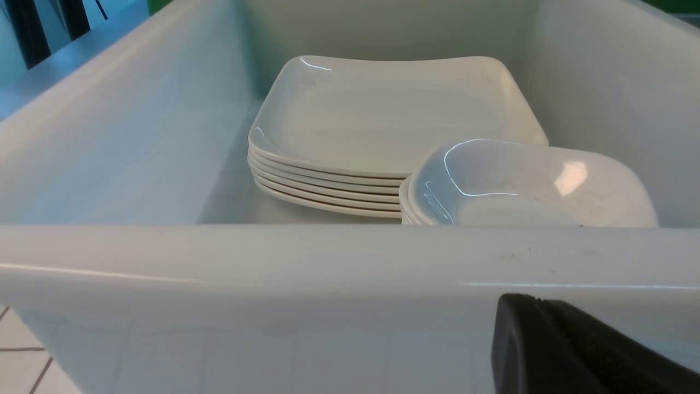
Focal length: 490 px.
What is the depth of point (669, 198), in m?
0.324
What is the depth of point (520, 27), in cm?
54.7
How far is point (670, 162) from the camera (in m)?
0.324
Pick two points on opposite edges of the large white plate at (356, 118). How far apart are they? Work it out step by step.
Physical size: about 23.9 cm
Edges: (257, 116), (535, 117)
Apparent size = sqrt((535 - 257)^2 + (117 - 116)^2) = 278 px
